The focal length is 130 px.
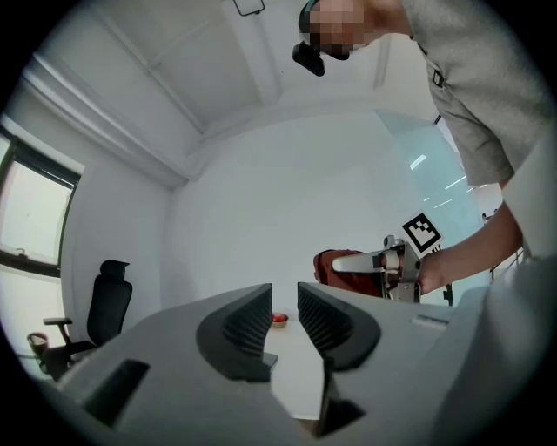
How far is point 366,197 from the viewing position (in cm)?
83.3

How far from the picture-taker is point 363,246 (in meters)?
0.76

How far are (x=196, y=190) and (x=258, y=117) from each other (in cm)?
126.7

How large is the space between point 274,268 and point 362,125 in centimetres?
155.0

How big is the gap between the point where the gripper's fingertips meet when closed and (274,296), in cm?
84.9

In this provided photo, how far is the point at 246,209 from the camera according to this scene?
105.5 centimetres

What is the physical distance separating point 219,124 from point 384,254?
8.444 ft

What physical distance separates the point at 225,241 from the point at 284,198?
0.59 metres

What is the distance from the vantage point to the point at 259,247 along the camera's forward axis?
0.94 metres

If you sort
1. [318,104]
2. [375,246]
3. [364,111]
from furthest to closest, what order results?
[318,104] > [364,111] > [375,246]

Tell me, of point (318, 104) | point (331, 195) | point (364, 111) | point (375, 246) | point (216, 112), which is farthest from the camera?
point (216, 112)

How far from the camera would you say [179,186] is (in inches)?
54.73

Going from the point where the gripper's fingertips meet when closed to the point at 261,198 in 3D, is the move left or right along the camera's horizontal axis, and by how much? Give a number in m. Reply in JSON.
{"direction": "left", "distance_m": 0.156}

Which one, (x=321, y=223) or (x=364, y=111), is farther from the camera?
(x=364, y=111)

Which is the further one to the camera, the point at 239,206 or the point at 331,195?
the point at 239,206

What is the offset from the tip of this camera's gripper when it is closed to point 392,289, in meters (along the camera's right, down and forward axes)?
(0.164, 0.051, 0.040)

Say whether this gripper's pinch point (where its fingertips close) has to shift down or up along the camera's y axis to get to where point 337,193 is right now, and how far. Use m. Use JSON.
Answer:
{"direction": "up", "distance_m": 0.254}

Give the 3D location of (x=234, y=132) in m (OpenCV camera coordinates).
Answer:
(-0.586, -1.151, 1.465)

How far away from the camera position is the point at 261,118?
1458mm

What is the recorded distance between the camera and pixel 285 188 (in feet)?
3.33

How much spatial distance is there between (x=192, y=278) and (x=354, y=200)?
1.49 metres

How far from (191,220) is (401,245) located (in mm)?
1488

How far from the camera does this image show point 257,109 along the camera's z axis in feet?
5.32

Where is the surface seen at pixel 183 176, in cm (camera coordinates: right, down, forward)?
(-111.0, -51.8, 126.7)

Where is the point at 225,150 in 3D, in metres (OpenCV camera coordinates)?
(-0.626, -0.828, 1.354)

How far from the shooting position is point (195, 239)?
1.11 m
